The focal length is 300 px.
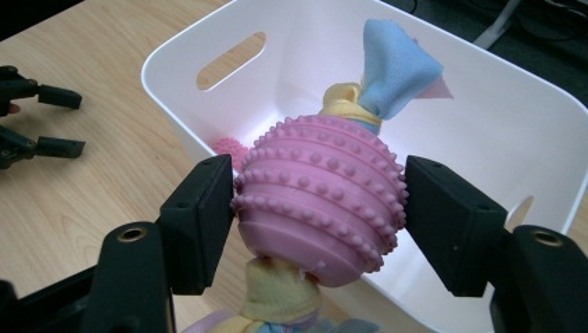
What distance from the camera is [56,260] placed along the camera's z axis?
28.5 centimetres

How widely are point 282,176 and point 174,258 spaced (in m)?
0.033

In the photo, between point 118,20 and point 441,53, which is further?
point 118,20

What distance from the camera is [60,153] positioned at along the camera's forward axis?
314 millimetres

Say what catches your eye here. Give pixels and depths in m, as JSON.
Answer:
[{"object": "toy", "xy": [322, 201], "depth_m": 0.078}, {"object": "bin", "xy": [172, 63], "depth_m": 0.225}]

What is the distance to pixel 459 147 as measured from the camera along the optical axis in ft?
0.883

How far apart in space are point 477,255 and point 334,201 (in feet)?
0.118

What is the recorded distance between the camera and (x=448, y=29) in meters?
1.430

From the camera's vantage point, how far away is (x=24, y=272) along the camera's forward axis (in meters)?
0.279

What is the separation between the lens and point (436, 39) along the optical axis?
230 millimetres

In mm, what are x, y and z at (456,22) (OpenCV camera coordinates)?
(793, -695, 1451)

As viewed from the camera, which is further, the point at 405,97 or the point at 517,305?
the point at 405,97

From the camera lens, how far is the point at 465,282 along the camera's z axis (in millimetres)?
74

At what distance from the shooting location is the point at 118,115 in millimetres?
370

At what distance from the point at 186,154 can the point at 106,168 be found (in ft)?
0.292

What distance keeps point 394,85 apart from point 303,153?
0.137ft

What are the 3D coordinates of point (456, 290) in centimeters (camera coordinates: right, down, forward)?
(4.1, 3.1, 7.5)

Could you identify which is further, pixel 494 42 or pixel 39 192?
pixel 494 42
